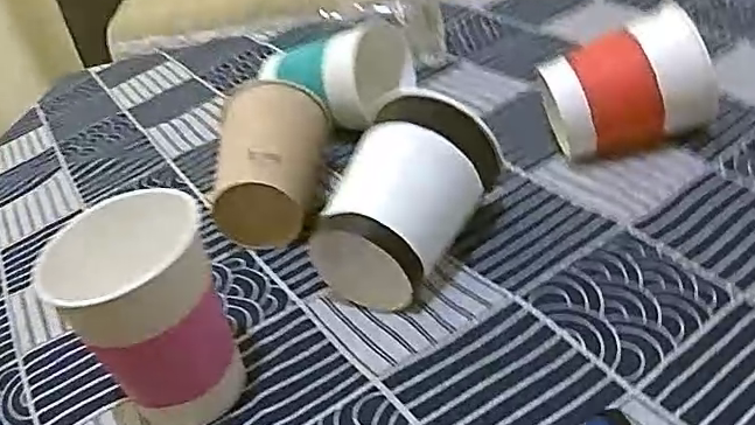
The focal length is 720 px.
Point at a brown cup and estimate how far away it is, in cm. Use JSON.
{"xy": [271, 161], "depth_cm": 39.0}
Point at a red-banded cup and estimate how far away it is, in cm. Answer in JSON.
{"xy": [127, 272], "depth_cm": 28.1}
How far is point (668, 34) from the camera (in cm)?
33.6
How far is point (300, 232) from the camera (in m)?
0.409
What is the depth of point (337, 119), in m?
0.462
